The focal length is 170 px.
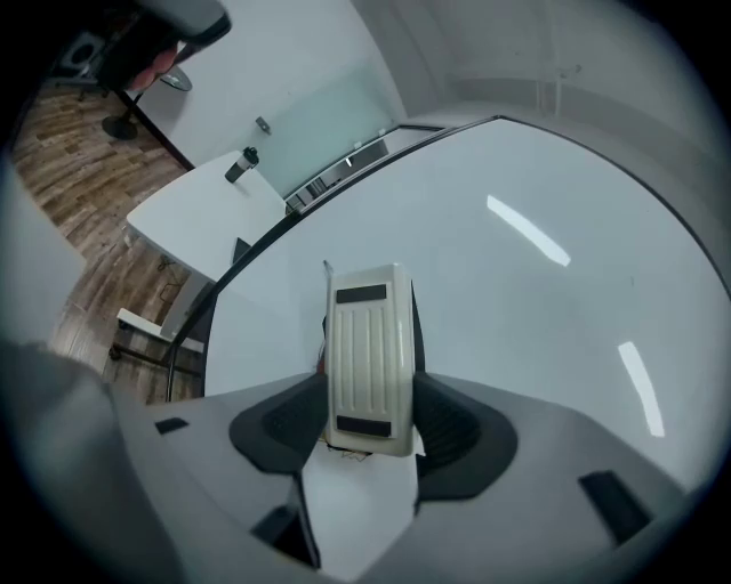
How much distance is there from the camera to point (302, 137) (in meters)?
1.393

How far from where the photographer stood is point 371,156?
175.3 centimetres

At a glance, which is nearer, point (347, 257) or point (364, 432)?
point (364, 432)

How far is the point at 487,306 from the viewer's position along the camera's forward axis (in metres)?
0.124

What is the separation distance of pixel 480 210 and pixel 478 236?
42 millimetres

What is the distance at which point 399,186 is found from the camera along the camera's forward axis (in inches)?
9.95

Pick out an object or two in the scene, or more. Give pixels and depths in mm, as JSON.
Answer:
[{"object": "ribbed eraser", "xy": [368, 361], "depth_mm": 90}, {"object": "whiteboard", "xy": [525, 273], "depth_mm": 119}]

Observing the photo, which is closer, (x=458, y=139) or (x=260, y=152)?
(x=458, y=139)

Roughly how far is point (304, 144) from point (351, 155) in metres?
0.532

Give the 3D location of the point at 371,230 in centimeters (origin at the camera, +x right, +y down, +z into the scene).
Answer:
(0.4, -8.1, 22.6)

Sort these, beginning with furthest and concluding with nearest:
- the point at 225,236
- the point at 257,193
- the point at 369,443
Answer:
the point at 257,193 → the point at 225,236 → the point at 369,443

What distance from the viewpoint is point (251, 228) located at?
2.357ft

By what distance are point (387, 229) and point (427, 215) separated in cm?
5.3

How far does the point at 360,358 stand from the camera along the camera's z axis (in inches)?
3.61

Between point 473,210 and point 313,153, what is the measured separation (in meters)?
2.103

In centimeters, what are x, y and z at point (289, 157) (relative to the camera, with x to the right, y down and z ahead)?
(-85.2, -143.6, 150.0)

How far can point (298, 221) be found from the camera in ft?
1.124

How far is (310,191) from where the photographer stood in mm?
1897
